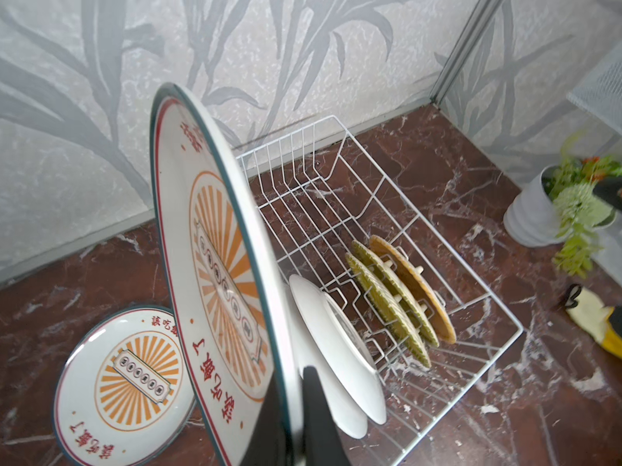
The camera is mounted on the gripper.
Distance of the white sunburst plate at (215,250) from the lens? 0.145 m.
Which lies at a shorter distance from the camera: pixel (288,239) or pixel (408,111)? Pixel (288,239).
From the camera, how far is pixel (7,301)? 0.408 m.
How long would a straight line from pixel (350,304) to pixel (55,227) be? 0.543 m.
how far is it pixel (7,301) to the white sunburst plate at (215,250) 0.531 m.
